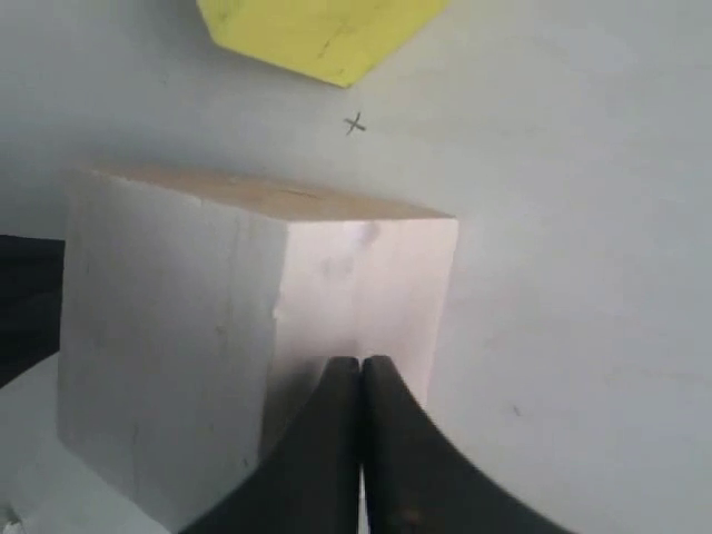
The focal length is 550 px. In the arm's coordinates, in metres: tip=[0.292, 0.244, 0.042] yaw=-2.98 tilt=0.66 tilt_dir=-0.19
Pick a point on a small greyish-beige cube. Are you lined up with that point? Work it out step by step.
Small greyish-beige cube: at (216, 288)
Spot straight below the gripper: (473, 333)
Gap right in the picture ≈ -0.029 m
Gap up in the picture ≈ 0.023 m
Picture right, in the arm's axes = (cos(yaw), sin(yaw)) = (cos(-2.98), sin(-2.98)) = (-0.987, -0.161)
Picture up, in the arm's axes = (-sin(yaw), cos(yaw)) = (0.161, -0.987)
Move = gap right · picture right + gap up · picture up = -0.029 · (-0.987, -0.161) + 0.023 · (0.161, -0.987) = (0.032, -0.018) m
New position = tip + move = (0.292, 0.244) + (0.032, -0.018) = (0.324, 0.226) m
Distance to move = √(0.032² + (-0.018)²) = 0.037 m
Lined up (within 0.02 m)? 0.037 ≥ 0.02, so no
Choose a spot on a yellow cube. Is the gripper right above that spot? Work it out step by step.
Yellow cube: at (329, 41)
Spot straight below the gripper: (473, 333)
Gap right in the picture ≈ -0.038 m
Gap up in the picture ≈ 0.085 m
Picture right, in the arm's axes = (cos(yaw), sin(yaw)) = (cos(-2.98), sin(-2.98)) = (-0.987, -0.161)
Picture up, in the arm's axes = (-sin(yaw), cos(yaw)) = (0.161, -0.987)
Move = gap right · picture right + gap up · picture up = -0.038 · (-0.987, -0.161) + 0.085 · (0.161, -0.987) = (0.051, -0.078) m
New position = tip + move = (0.292, 0.244) + (0.051, -0.078) = (0.343, 0.166) m
Distance to move = √(0.051² + (-0.078)²) = 0.093 m
Lined up (within 0.02 m)? 0.093 ≥ 0.02, so no
